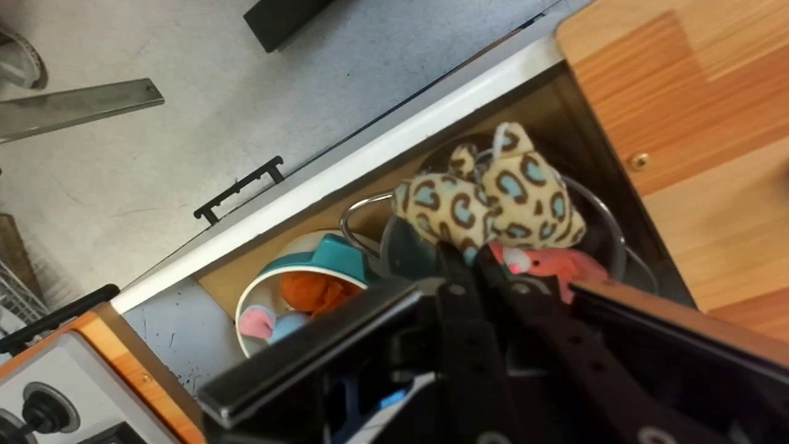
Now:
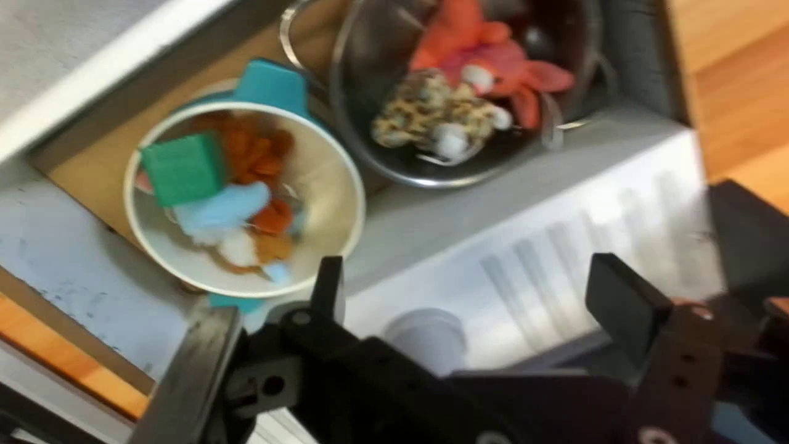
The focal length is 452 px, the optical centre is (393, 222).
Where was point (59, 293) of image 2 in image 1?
[189, 378]
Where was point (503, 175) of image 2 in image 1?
hidden
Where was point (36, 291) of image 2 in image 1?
[174, 376]
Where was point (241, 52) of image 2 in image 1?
[332, 212]
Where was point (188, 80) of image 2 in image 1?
[294, 228]
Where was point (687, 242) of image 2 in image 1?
out of view
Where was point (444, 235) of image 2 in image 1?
hidden
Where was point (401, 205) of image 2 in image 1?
hidden
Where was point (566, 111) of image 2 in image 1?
hidden
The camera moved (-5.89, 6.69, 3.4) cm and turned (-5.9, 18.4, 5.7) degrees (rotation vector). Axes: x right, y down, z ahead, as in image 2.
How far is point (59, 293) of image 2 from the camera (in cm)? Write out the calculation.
In image 1: (189, 378)
Lens distortion: small
With the camera's turn undone = (189, 378) rotated by (5.9, -18.4, -5.7) degrees = (9, 387)
Disparity in y = 387 - 293 = 94 px
Pixels from centre = 387 - 222 = 165 px
Depth = (focal length × move down - pixels from centre × move ahead) / disparity = (452 × 6.69 - 165 × 3.4) / 94 = (3023.88 - 561) / 94 = 2462.88 / 94 = 26.2 cm
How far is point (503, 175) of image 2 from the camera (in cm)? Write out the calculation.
In image 1: hidden, so can't triangulate
Estimated depth ≈ 25.8 cm
